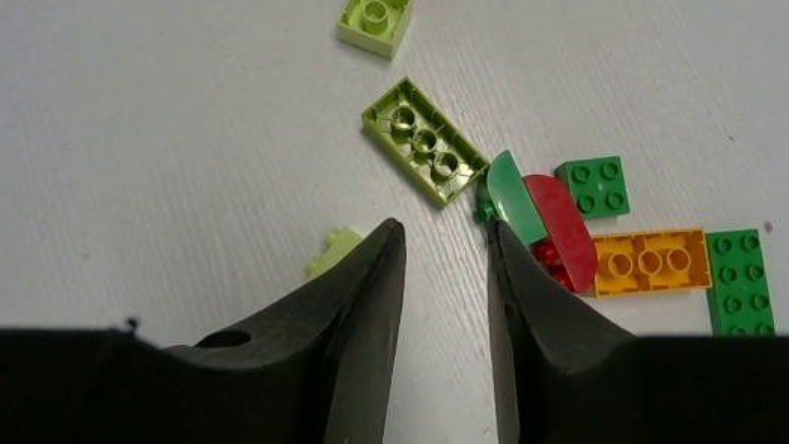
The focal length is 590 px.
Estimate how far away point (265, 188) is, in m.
0.310
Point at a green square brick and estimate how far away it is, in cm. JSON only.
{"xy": [595, 185], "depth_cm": 31.4}
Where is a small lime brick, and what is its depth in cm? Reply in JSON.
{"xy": [374, 15], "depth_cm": 32.8}
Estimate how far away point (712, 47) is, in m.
0.360
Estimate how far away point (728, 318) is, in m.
0.318
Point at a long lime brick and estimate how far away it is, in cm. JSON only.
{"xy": [425, 140], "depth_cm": 31.7}
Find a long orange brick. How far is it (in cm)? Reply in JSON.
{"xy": [651, 261], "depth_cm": 31.1}
